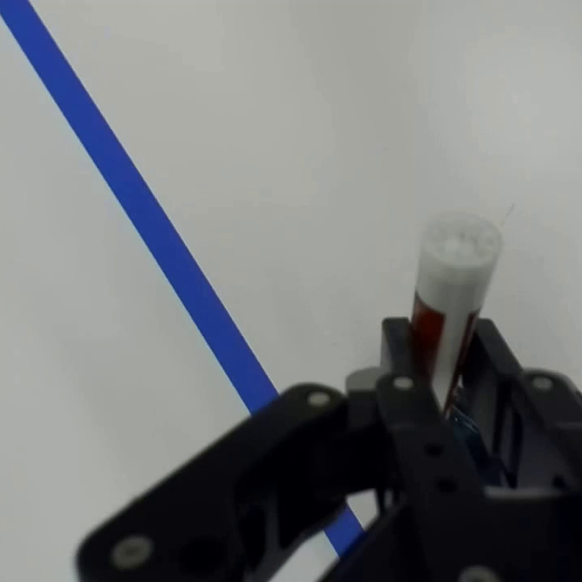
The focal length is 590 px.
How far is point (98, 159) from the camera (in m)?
0.409
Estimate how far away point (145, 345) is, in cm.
40.5
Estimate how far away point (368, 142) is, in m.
0.370
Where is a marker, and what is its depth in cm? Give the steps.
Location: (460, 267)
Opposite edges: (413, 295), (477, 317)
Apparent size = √((477 - 413)² + (317 - 295)²) = 68 px
Real size ≈ 1.6 cm
Depth = focal length × real size / apparent size = 590 × 1.6 / 68 = 13.9 cm
